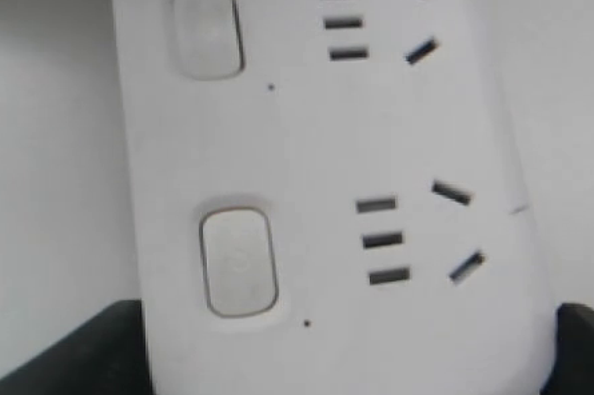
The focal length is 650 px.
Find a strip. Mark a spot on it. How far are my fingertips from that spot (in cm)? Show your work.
Where the fingertips would meet: at (355, 379), depth ≈ 12.0 cm
Strip: at (334, 354), depth ≈ 9.7 cm
Forward = object depth − fingertip depth = 9.7 − 12.0 = -2.3 cm
Right of the fingertips ≈ -0.3 cm
Down from the fingertips ≈ -1.0 cm
Distance = √(forward² + right² + down²) = √((-2.3)² + (-0.3)² + (-1.0)²) = 2.5 cm
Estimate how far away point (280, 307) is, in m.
0.098
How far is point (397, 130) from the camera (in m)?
0.111
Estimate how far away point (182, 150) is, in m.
0.102
